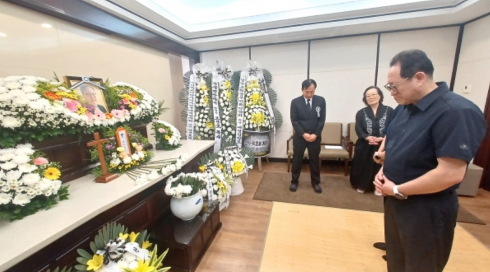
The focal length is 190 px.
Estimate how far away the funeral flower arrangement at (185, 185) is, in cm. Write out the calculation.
Endpoints: (164, 189), (205, 180)
Actual size ≈ 39.1 cm
Apparent size = √((205 - 164)² + (189 - 180)²) = 42 px
Depth = focal length × actual size / apparent size = 190 × 39.1 / 42 = 176.9 cm
